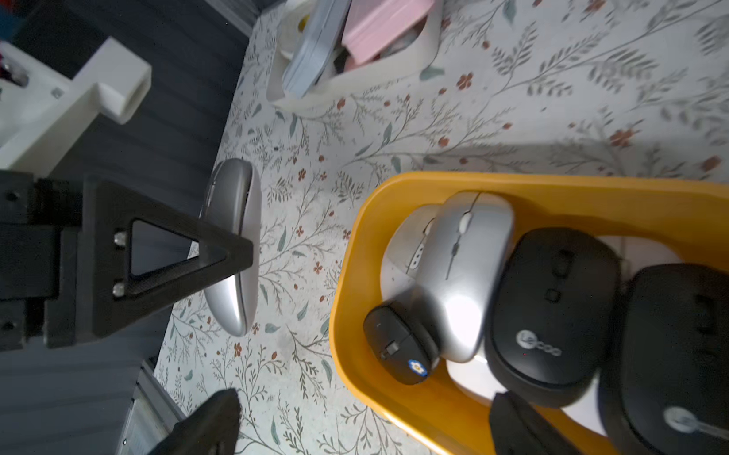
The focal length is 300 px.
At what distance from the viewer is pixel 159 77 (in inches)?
22.64

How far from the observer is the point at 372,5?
0.275 meters

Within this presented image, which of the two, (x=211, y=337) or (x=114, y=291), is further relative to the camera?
(x=211, y=337)

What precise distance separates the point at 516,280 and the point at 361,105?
29.4 centimetres

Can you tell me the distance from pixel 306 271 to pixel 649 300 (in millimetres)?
319

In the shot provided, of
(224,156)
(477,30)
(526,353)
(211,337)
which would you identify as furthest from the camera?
(224,156)

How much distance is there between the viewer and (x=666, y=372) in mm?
135

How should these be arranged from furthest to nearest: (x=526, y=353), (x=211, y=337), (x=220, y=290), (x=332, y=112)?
(x=211, y=337)
(x=332, y=112)
(x=220, y=290)
(x=526, y=353)

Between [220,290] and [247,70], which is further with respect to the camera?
[247,70]

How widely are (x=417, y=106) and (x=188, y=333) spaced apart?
0.506 m

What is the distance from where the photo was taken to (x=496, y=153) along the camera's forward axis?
26.9cm

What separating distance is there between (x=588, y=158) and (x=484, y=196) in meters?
0.094

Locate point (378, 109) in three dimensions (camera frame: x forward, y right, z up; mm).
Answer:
(372, 18, 136)

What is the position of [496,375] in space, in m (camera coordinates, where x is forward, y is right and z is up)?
(0.177, 0.080, -0.084)

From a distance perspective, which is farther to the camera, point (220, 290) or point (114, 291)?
point (220, 290)

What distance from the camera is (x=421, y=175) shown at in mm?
229

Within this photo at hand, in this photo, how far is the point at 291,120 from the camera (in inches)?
19.20

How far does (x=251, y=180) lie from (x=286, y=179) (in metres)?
0.270

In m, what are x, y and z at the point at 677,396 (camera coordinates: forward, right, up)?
(0.131, 0.142, -0.072)

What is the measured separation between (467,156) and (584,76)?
0.340 feet

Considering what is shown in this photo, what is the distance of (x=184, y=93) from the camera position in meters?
0.609

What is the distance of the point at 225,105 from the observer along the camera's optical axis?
670mm

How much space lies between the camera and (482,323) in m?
0.185
